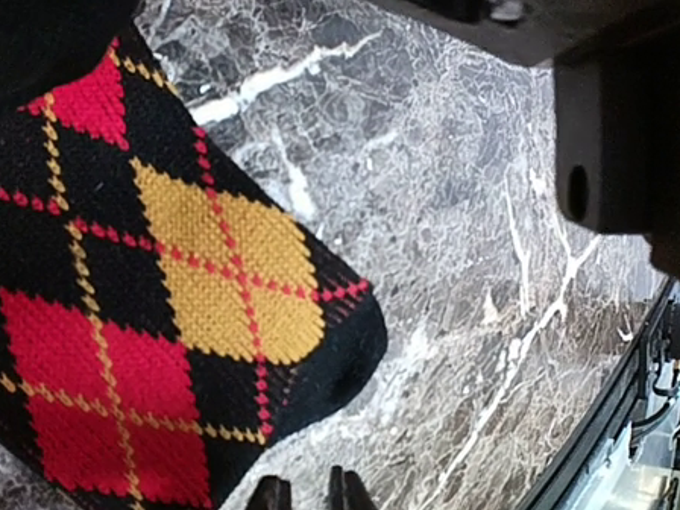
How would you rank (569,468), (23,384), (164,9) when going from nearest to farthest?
(23,384) < (164,9) < (569,468)

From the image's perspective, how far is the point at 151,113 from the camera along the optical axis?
0.343 ft

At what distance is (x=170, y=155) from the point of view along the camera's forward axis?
0.108 metres

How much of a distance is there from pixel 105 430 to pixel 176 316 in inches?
1.15

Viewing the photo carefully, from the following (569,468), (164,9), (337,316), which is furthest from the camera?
(569,468)

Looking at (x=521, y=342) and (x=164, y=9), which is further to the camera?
(x=521, y=342)

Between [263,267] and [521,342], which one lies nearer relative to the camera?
[263,267]

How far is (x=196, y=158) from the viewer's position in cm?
11.2

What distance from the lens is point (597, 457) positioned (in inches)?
14.13

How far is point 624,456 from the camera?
1.376 feet

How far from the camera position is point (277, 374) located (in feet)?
0.406

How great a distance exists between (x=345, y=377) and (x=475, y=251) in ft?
0.313

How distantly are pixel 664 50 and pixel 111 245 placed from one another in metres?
0.099

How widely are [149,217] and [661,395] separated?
0.565 metres

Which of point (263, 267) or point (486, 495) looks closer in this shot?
point (263, 267)

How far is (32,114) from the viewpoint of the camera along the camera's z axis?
0.086m

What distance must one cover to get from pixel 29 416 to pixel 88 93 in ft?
0.217

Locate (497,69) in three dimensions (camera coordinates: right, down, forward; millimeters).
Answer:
(76, -87, 230)

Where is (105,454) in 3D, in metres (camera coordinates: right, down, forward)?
(-0.048, 0.043, 0.096)

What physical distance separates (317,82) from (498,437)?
0.607 ft

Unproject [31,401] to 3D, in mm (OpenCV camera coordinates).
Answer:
(-59, 29, 86)

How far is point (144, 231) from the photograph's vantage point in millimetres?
103

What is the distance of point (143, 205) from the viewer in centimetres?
10.4
